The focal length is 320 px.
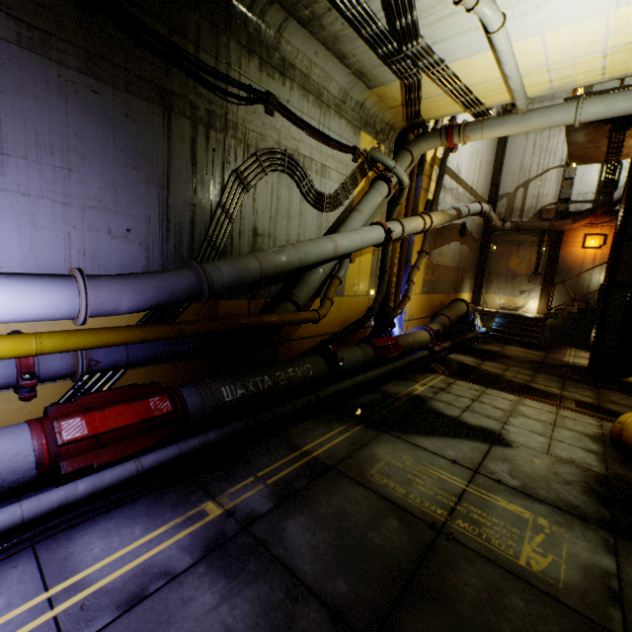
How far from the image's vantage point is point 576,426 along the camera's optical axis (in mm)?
6484

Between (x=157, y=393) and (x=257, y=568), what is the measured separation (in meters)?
2.61

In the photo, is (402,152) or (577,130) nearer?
(402,152)

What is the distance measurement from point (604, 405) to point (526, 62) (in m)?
7.99

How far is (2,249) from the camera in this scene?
3.71 m

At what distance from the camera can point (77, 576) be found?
268 centimetres

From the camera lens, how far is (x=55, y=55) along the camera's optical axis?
3783mm

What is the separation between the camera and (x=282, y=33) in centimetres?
597

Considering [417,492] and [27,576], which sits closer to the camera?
[27,576]

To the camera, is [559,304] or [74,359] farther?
[559,304]

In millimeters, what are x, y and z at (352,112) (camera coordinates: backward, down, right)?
(-8070, -5208, 921)

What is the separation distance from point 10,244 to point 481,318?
61.9 ft

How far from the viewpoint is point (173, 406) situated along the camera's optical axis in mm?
4340

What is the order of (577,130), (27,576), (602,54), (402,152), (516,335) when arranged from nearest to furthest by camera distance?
(27,576) → (602,54) → (402,152) → (577,130) → (516,335)

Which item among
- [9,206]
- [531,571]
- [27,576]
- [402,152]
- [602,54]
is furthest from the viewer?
[402,152]

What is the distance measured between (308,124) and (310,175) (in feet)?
3.34

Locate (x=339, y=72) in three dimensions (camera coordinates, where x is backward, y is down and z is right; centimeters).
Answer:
(-714, -550, 52)

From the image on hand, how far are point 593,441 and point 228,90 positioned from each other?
9163mm

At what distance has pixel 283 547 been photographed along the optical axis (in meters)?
3.12

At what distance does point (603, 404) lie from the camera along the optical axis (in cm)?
788

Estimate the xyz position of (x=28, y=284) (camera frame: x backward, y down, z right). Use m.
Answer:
(-3.06, -0.30, -2.79)

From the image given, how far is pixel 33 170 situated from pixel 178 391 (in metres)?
3.28

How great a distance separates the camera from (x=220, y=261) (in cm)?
474
